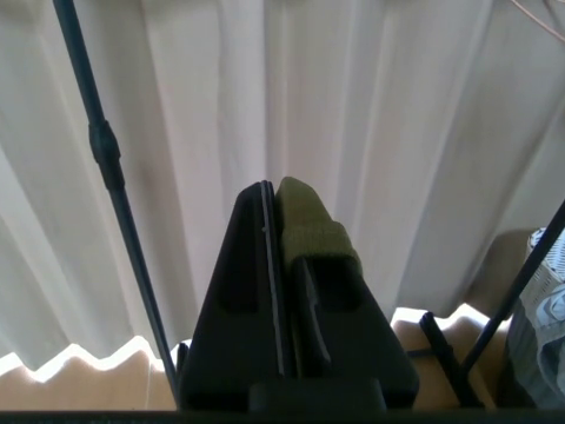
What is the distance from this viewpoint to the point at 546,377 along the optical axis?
763 mm

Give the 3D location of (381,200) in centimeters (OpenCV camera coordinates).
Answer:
(21.7, -2.6, 88.9)

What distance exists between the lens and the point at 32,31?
0.55m

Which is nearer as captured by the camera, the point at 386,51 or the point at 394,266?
the point at 386,51

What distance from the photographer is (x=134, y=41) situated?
1.944 ft

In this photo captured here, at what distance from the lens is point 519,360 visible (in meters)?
0.95

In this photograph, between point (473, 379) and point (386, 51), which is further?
point (473, 379)

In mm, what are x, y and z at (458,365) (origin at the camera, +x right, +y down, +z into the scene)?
(489, 431, 1134)

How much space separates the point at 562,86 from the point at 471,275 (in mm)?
530

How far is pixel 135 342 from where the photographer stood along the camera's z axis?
1141 mm

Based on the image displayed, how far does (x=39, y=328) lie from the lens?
100.6cm

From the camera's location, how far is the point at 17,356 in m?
1.06

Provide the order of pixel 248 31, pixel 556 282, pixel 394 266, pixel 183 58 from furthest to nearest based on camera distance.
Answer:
pixel 394 266 > pixel 556 282 > pixel 183 58 > pixel 248 31

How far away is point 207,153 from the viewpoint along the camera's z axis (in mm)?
753

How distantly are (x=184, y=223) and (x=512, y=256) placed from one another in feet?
2.80

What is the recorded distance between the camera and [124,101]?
0.63 metres

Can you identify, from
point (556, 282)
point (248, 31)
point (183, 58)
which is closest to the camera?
point (248, 31)

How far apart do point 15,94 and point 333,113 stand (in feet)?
1.74

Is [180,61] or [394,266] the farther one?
[394,266]

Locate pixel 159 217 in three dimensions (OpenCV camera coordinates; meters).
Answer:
(-0.269, 0.011, 0.824)

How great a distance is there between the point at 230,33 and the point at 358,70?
0.23 m

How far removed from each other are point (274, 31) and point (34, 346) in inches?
41.05

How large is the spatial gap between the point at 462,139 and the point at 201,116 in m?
0.51
